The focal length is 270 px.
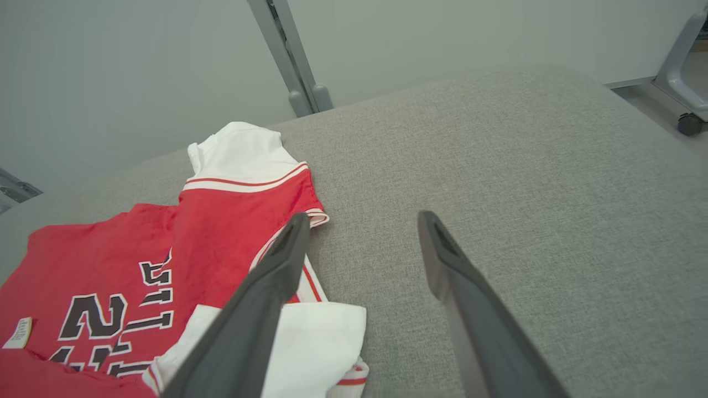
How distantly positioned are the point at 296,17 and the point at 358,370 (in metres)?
0.69

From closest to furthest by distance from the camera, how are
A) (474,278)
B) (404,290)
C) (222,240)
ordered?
(474,278) < (404,290) < (222,240)

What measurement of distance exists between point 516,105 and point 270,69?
0.58 m

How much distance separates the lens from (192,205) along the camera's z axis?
0.888 feet

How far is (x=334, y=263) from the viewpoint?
0.23 meters

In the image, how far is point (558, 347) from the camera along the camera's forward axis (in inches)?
6.63

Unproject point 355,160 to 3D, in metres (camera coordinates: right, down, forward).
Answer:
(0.003, -0.043, 0.306)

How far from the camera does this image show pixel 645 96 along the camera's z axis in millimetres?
780

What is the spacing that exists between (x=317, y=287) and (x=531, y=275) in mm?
159

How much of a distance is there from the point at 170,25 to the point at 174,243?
60.2 centimetres

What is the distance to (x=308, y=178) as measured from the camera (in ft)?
0.95

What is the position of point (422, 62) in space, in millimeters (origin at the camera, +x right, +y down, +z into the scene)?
(178, -353, 697)

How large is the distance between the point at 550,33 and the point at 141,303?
933 mm

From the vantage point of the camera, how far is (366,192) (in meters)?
0.27

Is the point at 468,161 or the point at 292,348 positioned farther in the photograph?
the point at 468,161

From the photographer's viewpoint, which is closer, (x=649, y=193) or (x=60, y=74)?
(x=649, y=193)

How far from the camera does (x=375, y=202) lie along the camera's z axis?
262mm

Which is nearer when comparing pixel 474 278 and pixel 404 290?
pixel 474 278

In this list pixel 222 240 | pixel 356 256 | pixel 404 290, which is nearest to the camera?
pixel 404 290

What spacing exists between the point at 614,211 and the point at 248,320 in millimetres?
281

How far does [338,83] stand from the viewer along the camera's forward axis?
73.1cm

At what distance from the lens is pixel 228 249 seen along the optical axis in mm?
253

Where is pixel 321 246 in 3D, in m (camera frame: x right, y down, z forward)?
(-0.028, 0.043, 0.244)
